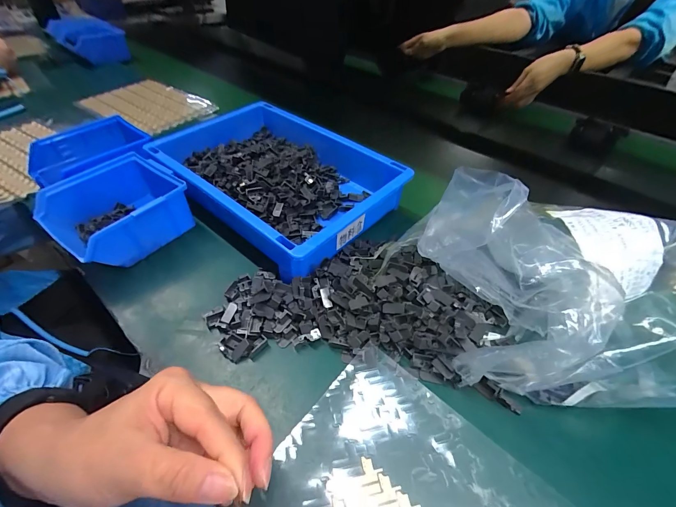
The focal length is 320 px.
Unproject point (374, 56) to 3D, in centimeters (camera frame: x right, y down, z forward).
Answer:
(9.9, -53.6, 87.0)

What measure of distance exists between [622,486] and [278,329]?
301 mm

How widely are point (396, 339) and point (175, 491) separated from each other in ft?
0.68

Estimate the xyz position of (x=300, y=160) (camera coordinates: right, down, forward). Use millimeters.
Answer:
(-54, -132, 457)

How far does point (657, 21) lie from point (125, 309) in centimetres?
103.5

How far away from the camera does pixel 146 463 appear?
15.2cm

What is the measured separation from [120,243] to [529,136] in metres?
0.73

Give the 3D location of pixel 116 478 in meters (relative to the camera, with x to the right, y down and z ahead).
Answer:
(-0.103, 0.105, 0.149)

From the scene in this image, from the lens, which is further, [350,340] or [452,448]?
[350,340]

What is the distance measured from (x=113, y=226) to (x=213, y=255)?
0.338 feet

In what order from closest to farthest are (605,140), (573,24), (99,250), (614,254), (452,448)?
(614,254)
(452,448)
(99,250)
(605,140)
(573,24)

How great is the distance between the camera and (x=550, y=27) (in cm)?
77.3

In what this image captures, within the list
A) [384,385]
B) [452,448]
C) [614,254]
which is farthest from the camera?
[384,385]

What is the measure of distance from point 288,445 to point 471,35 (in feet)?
2.92

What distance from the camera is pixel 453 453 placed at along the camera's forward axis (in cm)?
25.5

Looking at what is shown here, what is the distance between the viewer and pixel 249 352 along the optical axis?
11.94 inches

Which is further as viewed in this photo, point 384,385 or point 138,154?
point 138,154

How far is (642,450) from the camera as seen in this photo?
0.26 meters

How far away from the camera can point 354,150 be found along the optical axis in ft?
1.48

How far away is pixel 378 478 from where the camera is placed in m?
0.24

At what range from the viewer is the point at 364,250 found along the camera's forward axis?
0.39m

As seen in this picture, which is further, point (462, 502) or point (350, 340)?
point (350, 340)

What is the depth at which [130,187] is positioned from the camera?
16.10 inches
